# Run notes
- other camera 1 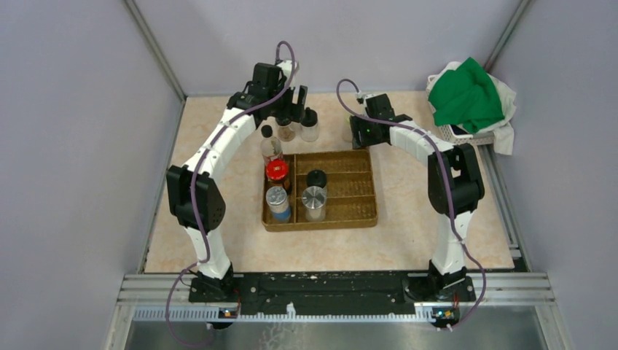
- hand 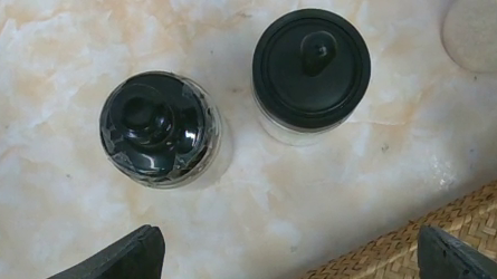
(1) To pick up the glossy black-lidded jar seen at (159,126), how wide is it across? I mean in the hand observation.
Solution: about 6.0 centimeters
